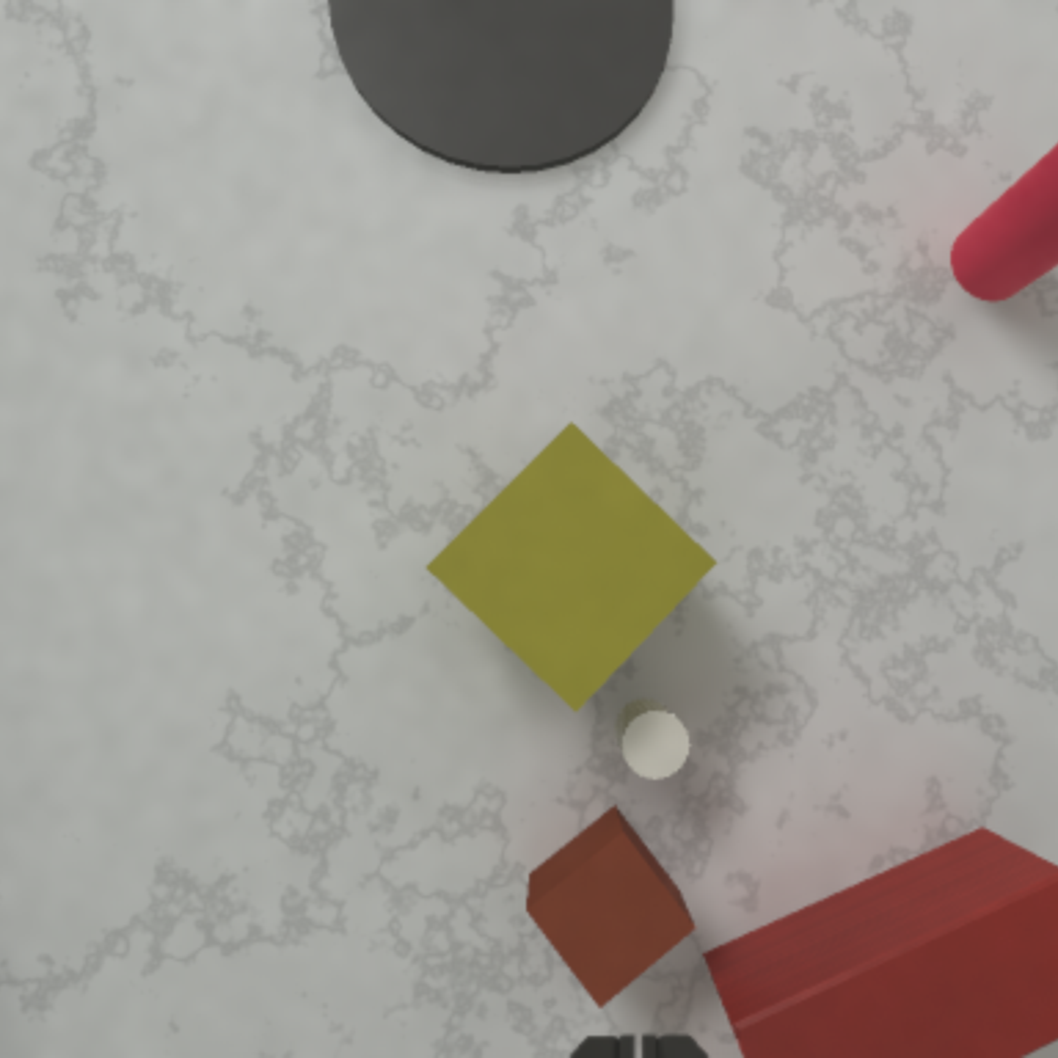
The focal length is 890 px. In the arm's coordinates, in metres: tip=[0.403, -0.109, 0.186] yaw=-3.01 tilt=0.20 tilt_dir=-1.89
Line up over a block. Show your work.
Block: pixel (607, 907)
Going straight down, the gripper lands at: (602, 853)
Offset right in the picture ≈ 0.000 m
Offset up in the picture ≈ -0.013 m
Picture right, in the arm's axes = (cos(yaw), sin(yaw)) = (cos(-3.01), sin(-3.01)) = (-0.991, -0.131)
Picture up, in the arm's axes = (-sin(yaw), cos(yaw)) = (0.131, -0.991)
Move = offset right × picture right + offset up × picture up = 0.000 × (-0.991, -0.131) + (-0.013) × (0.131, -0.991) = (-0.002, 0.013) m
New position = tip + move = (0.403, -0.109) + (-0.002, 0.013) = (0.401, -0.096) m
Length of the move = √((-0.002)² + 0.013²) = 0.013 m
Lined up already (within 0.02 m)? 0.013 < 0.02, so yes
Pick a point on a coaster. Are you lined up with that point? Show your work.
Coaster: pixel (505, 73)
Going straight down, the gripper lands at: (602, 853)
Offset right in the picture ≈ -0.027 m
Offset up in the picture ≈ 0.211 m
Picture right, in the arm's axes = (cos(yaw), sin(yaw)) = (cos(-3.01), sin(-3.01)) = (-0.991, -0.131)
Picture up, in the arm's axes = (-sin(yaw), cos(yaw)) = (0.131, -0.991)
Move = offset right × picture right + offset up × picture up = -0.027 × (-0.991, -0.131) + 0.211 × (0.131, -0.991) = (0.054, -0.206) m
New position = tip + move = (0.403, -0.109) + (0.054, -0.206) = (0.457, -0.315) m
Length of the move = √(0.054² + (-0.206)²) = 0.213 m
Lined up (within 0.02 m)? 0.213 ≥ 0.02, so no
